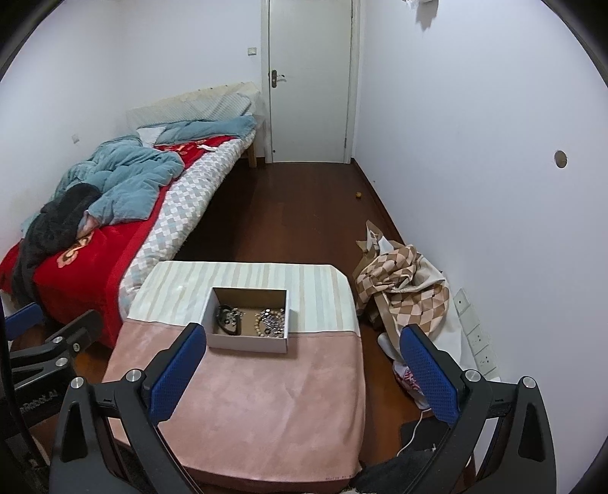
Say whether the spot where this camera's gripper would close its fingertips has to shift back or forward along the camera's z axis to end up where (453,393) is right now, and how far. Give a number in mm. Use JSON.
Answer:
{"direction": "back", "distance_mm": 69}

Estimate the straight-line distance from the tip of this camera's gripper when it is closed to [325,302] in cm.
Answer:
44.3

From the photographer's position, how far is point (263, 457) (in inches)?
11.85

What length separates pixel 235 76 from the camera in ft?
5.53

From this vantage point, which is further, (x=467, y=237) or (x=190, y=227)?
(x=190, y=227)

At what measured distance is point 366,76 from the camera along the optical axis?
1.55m

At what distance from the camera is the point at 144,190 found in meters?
0.78

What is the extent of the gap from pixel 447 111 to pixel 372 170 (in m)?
1.14

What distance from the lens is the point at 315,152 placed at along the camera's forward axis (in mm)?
2359

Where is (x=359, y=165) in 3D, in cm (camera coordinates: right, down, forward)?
(57.4, -94.0, 219.8)

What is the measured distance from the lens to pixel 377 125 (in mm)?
1558

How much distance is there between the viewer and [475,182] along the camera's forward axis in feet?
2.12

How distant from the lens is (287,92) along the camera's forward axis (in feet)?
6.15

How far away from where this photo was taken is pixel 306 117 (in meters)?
2.07

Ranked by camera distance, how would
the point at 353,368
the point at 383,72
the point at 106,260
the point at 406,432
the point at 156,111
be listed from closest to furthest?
the point at 353,368, the point at 106,260, the point at 406,432, the point at 383,72, the point at 156,111

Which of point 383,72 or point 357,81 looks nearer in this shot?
point 383,72

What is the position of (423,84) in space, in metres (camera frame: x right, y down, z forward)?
(0.610, -0.874, 0.816)

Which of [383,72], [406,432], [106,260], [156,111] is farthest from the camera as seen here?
[156,111]

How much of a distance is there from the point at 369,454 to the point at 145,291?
36.06 inches

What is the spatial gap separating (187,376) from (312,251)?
1300mm

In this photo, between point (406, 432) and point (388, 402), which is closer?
point (406, 432)

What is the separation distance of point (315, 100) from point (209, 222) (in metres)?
1.57

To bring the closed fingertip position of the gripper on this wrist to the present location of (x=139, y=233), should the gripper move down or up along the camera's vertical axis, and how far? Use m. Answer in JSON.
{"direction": "up", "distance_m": 0.126}

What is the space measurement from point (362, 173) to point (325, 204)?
0.64 meters

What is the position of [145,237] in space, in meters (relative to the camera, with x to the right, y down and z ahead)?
(-0.553, -0.073, 0.692)

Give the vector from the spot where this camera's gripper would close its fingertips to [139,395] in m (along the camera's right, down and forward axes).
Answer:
(-0.059, 0.012, -0.071)

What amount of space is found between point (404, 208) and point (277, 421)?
129.2cm
